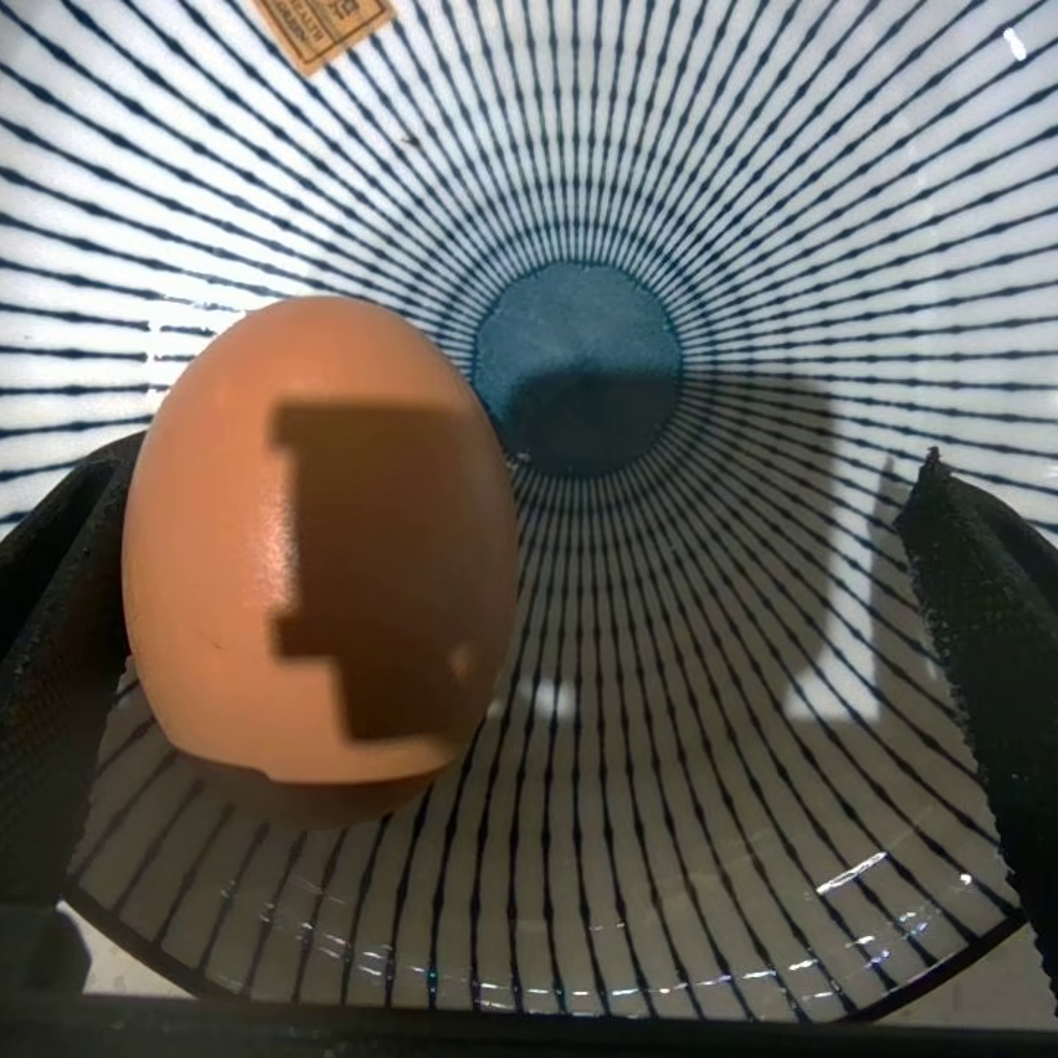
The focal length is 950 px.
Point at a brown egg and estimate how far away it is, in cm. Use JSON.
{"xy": [319, 544], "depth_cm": 8.6}
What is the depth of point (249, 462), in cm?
8.6
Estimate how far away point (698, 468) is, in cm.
13.6
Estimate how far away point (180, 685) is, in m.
0.091
